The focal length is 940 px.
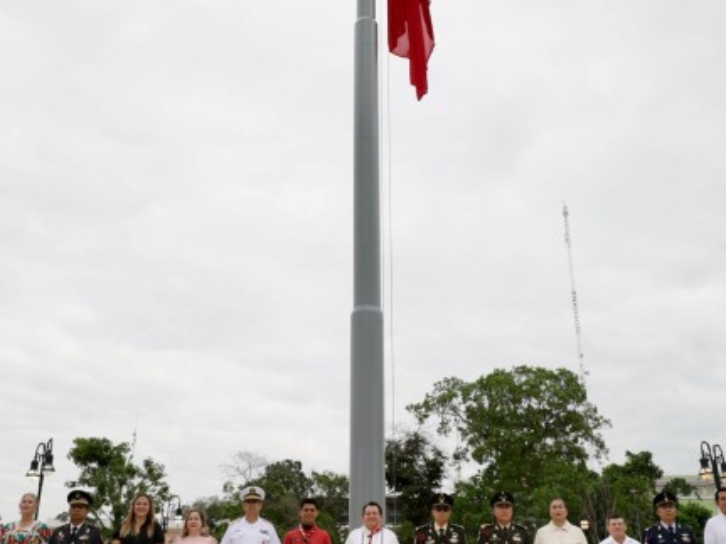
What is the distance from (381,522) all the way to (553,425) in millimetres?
35451

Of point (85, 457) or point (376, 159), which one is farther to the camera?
point (85, 457)

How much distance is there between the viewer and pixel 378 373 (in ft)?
41.9

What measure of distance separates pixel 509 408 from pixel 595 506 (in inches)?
243

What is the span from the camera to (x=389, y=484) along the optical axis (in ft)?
176

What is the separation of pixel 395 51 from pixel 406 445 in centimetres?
4272

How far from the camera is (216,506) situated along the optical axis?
53.4 metres

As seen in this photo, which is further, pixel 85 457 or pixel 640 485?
pixel 640 485

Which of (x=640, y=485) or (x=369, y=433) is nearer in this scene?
(x=369, y=433)

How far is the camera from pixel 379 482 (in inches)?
488

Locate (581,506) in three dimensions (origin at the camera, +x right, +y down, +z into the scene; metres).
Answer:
(9.14, 9.65, 40.13)

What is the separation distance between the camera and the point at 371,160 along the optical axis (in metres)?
13.6

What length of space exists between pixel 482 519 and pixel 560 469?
13.1 feet

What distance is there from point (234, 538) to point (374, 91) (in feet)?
22.1

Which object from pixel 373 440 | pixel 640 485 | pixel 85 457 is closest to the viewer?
pixel 373 440

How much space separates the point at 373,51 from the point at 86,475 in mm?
23018

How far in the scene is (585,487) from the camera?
39.2 metres

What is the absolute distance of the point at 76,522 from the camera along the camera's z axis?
10598mm

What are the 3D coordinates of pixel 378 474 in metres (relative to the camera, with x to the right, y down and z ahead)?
(0.20, 2.62, 12.59)

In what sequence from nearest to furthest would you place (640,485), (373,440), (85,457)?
(373,440), (85,457), (640,485)

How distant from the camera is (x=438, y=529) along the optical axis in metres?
10.5

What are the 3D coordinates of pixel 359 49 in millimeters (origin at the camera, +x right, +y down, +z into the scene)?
(-50, -3418, 14160)

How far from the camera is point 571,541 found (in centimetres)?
1018
